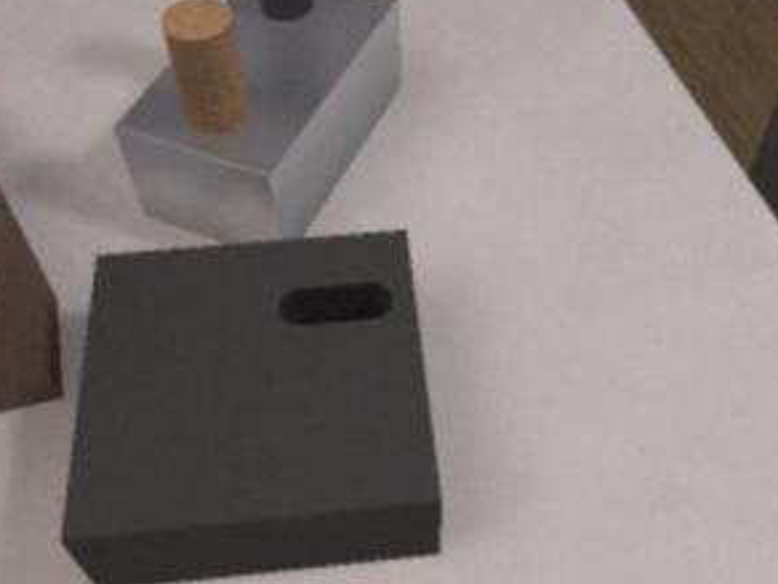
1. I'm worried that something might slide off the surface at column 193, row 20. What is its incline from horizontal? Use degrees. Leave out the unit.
0
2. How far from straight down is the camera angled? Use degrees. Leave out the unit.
37
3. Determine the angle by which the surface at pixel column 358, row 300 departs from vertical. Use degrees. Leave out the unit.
0
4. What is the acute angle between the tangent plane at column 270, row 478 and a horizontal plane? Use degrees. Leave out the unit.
0
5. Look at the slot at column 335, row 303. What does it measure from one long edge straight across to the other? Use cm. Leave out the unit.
1.1
